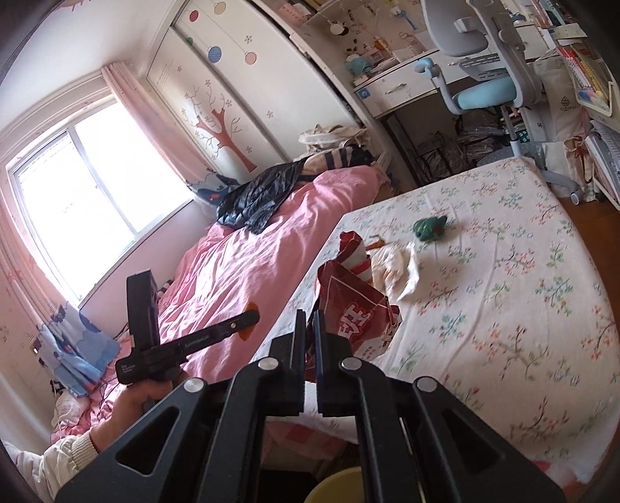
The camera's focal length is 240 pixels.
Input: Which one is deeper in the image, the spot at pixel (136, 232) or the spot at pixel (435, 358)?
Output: The spot at pixel (136, 232)
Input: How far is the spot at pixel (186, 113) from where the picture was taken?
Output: About 1.5 m
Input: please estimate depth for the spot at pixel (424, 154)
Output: About 1.3 m
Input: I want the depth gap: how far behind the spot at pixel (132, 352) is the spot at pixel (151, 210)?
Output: About 1.3 m
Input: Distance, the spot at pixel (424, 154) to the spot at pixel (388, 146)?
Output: About 0.3 m
